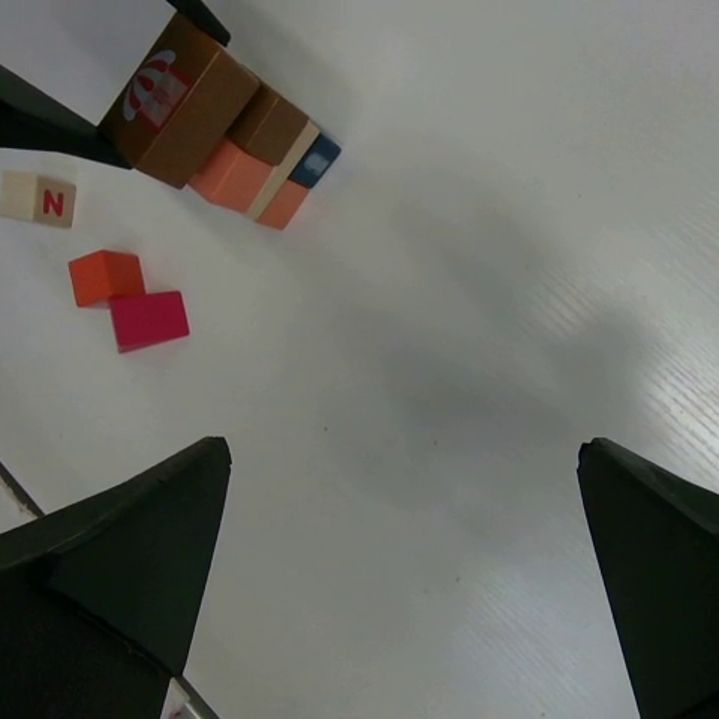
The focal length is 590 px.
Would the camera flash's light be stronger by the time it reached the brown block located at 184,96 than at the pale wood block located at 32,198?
yes
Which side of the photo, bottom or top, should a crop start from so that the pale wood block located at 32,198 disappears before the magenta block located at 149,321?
top
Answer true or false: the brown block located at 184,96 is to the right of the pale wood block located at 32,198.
true
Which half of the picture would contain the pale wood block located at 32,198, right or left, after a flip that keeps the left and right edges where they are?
left
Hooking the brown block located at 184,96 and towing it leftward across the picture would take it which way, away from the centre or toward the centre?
away from the centre
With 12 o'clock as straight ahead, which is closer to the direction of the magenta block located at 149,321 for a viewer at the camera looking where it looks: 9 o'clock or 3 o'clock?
9 o'clock
